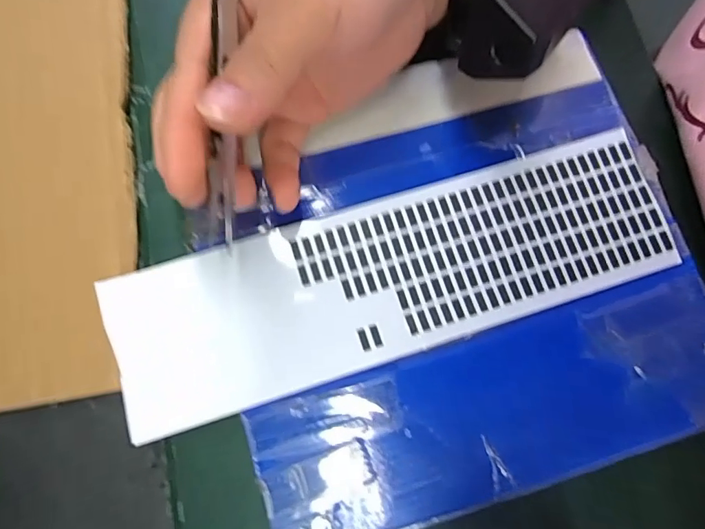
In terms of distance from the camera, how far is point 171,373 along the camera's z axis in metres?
0.188

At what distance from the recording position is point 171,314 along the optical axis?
194mm

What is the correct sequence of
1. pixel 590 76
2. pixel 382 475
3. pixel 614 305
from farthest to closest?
1. pixel 590 76
2. pixel 614 305
3. pixel 382 475

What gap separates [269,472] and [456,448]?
0.240ft

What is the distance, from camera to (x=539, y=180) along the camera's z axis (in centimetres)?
21.7

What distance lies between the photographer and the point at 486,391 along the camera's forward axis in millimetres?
200

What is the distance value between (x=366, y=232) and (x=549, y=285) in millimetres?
80

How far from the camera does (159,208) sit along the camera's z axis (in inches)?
8.43

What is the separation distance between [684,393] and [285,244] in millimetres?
176

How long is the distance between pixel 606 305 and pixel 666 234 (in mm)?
43

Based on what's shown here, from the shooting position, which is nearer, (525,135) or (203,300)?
(203,300)

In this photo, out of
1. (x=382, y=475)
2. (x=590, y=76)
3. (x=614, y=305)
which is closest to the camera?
(x=382, y=475)

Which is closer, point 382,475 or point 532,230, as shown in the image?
point 382,475

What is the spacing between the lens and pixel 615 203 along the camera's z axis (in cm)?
21.6

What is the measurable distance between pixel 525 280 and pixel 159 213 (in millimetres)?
160

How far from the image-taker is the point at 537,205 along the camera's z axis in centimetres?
21.4

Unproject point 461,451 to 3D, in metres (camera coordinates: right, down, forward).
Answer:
(0.043, 0.074, 0.192)

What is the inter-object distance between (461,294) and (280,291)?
7.5cm

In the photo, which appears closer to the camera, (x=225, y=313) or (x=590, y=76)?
(x=225, y=313)

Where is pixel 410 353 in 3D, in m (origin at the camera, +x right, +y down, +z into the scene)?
(0.023, 0.036, 0.197)

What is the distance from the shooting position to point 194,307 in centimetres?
19.5

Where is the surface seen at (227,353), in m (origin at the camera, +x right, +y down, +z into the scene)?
(-0.049, 0.035, 0.190)

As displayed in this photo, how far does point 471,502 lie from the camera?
18.9 centimetres
